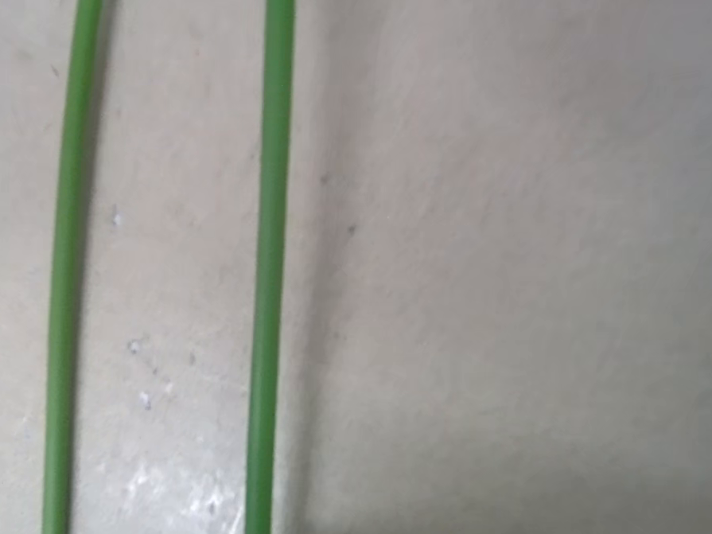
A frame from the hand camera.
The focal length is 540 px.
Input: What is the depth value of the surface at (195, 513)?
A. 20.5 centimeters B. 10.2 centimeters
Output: B
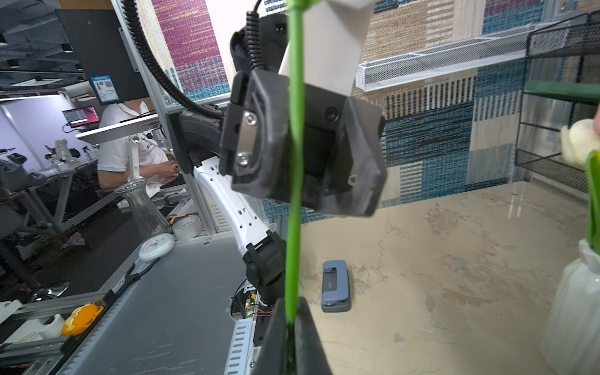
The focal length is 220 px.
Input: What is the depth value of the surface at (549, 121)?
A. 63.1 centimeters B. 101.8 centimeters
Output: A
